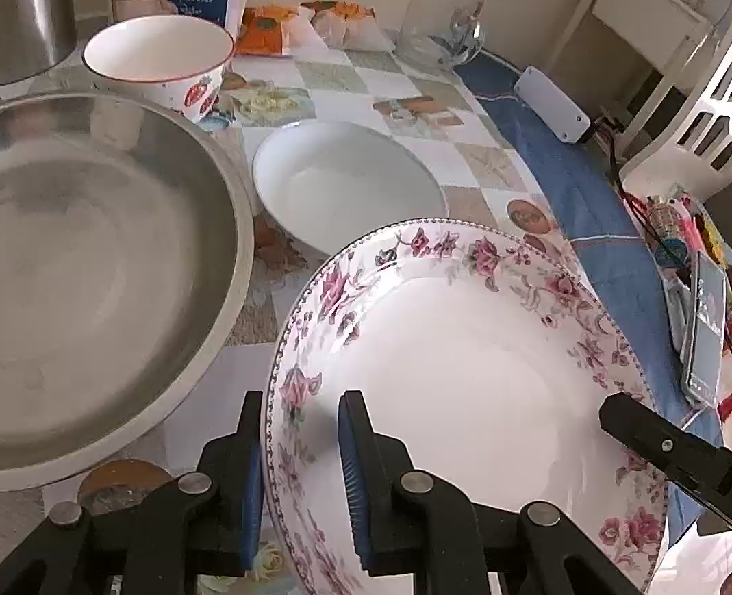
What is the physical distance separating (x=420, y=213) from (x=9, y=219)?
0.24 meters

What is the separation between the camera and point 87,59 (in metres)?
0.21

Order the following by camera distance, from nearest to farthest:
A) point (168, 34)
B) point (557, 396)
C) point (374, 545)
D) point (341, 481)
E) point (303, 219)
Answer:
point (374, 545) → point (341, 481) → point (557, 396) → point (303, 219) → point (168, 34)

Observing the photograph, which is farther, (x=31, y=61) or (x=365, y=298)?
(x=31, y=61)

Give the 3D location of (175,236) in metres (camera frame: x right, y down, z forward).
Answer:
(-0.100, -0.033, 0.205)

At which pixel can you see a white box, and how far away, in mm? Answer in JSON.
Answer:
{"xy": [555, 107], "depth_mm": 490}

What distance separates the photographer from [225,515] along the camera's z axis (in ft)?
0.23

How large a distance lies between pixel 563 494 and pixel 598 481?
0.064ft

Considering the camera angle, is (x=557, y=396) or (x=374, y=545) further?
(x=557, y=396)

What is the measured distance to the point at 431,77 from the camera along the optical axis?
45.9 cm

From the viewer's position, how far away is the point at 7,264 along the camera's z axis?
15.8 centimetres

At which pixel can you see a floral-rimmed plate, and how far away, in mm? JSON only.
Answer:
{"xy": [473, 346], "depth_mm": 177}

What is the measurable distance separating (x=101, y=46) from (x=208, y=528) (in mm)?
330

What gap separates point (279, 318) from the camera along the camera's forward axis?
23.2 cm

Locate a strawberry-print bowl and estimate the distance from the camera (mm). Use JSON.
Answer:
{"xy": [165, 59], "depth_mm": 279}

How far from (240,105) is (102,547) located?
0.34 m

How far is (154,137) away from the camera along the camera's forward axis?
0.687ft

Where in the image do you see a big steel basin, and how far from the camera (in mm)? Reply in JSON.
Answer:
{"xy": [42, 292], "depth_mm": 161}

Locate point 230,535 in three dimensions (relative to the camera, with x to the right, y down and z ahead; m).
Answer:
(-0.024, 0.045, 0.066)

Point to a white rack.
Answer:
(713, 66)

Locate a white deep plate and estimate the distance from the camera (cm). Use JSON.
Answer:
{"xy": [350, 182], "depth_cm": 26.7}

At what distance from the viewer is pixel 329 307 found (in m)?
0.14

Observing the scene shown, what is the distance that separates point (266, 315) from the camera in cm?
23.0
